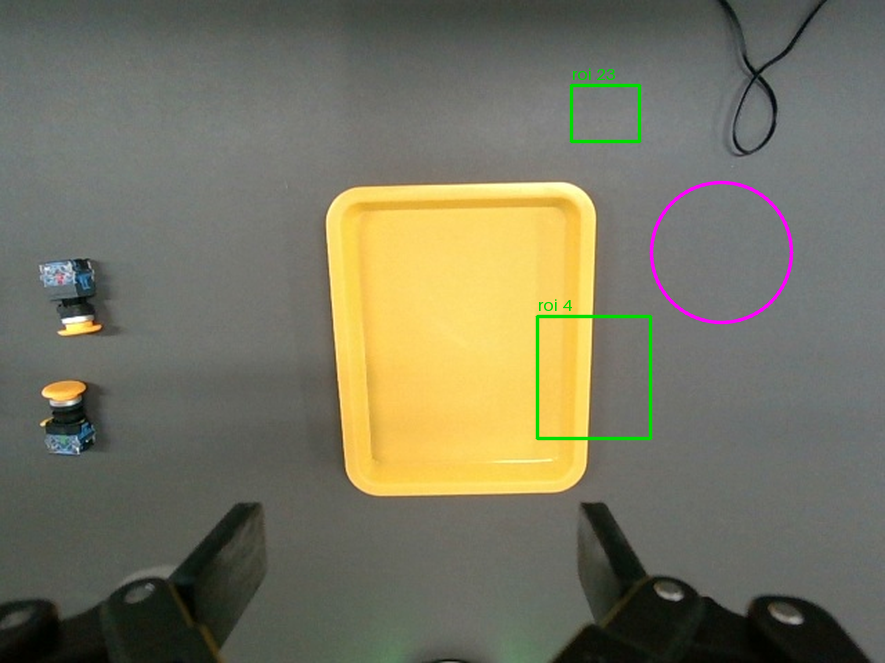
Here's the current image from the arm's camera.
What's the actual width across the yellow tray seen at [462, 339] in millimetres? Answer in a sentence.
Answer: Measured across, the yellow tray seen at [462, 339] comes to 266mm.
